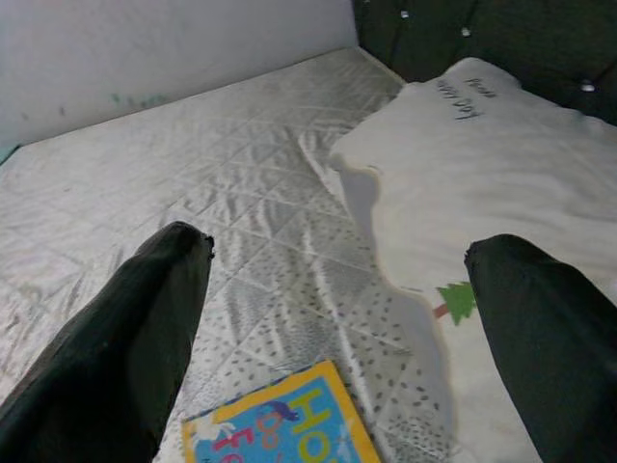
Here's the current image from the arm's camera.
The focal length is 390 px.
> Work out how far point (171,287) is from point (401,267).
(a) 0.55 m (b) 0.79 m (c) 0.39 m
c
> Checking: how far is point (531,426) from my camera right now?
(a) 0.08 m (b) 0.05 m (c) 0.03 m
a
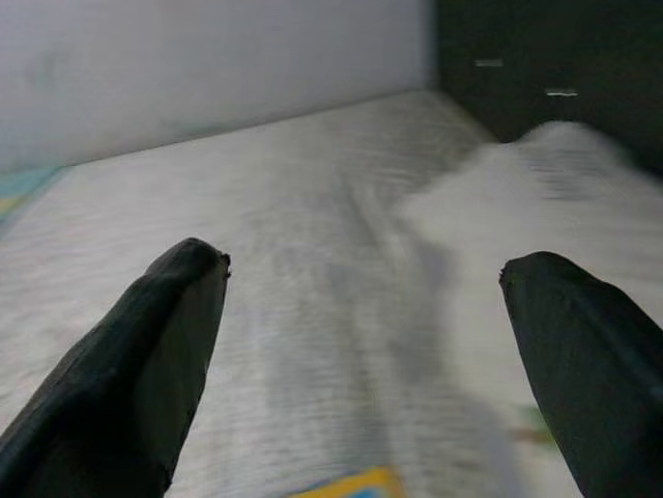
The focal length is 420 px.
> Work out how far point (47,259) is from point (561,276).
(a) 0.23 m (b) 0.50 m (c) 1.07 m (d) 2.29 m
c
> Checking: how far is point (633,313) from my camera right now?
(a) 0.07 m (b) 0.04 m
a
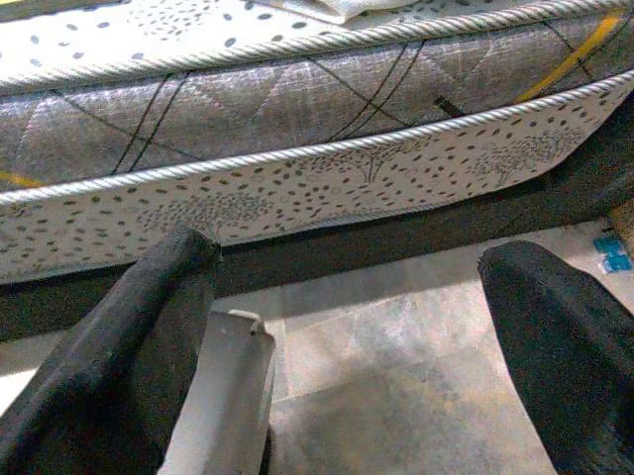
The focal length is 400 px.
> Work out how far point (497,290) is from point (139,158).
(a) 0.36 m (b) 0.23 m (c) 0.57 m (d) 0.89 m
b
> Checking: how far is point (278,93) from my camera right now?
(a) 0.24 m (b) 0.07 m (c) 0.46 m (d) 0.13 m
a
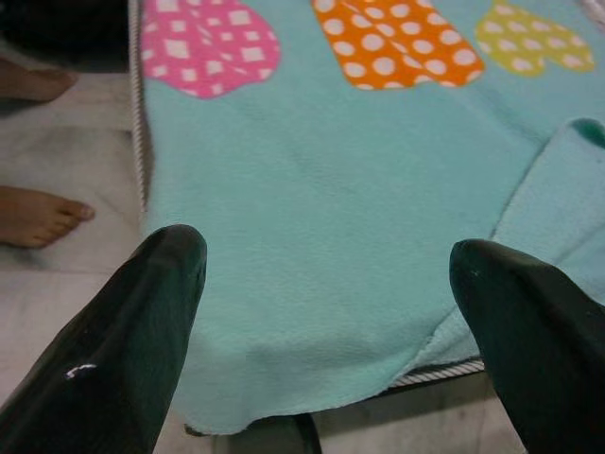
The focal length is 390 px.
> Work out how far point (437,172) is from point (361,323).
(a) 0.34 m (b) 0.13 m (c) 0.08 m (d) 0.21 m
b
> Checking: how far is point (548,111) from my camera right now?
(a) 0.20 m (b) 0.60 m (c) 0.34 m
c
